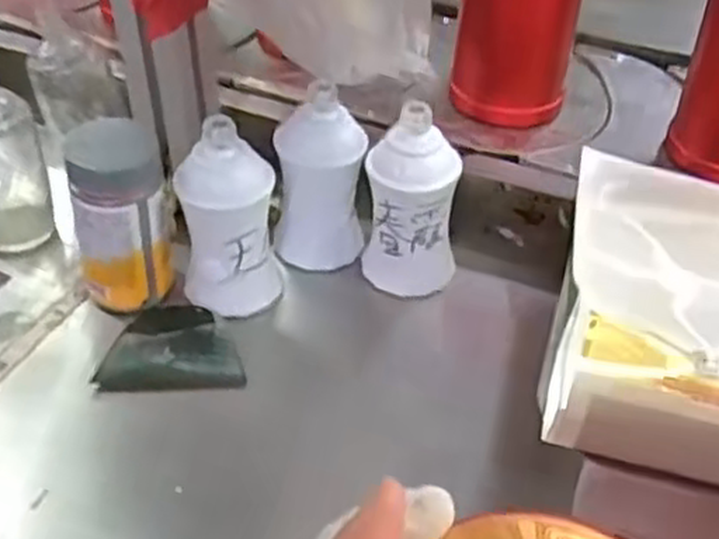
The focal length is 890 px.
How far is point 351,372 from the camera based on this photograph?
58.6 centimetres

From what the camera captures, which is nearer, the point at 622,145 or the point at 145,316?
the point at 145,316

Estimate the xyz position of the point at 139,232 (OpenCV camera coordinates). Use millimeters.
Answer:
(-124, -21, 508)

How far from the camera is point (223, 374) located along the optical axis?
51.0 centimetres

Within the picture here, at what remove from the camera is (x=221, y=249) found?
51.4 centimetres

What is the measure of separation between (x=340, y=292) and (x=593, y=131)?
0.786 ft

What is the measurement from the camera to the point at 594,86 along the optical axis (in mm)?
703

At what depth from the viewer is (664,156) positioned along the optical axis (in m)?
0.648

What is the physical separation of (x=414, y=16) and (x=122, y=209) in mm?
193

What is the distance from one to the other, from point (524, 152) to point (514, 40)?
81 mm

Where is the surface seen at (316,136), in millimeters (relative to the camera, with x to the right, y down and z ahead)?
(-26, -79, 532)

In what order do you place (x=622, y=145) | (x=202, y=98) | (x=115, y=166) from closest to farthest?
(x=115, y=166) < (x=202, y=98) < (x=622, y=145)

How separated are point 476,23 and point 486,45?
1.7 centimetres

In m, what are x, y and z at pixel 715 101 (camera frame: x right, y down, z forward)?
(0.241, -0.114, 0.591)

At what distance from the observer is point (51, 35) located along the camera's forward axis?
594mm

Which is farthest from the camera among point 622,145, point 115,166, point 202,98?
point 622,145

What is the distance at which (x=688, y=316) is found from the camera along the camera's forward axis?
46.1 centimetres

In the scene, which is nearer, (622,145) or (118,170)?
(118,170)

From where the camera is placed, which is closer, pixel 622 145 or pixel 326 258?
pixel 326 258

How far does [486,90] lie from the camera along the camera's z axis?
2.165ft

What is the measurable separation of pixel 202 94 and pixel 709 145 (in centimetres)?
34.7

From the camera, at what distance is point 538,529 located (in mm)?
243

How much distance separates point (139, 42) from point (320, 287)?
0.185 m
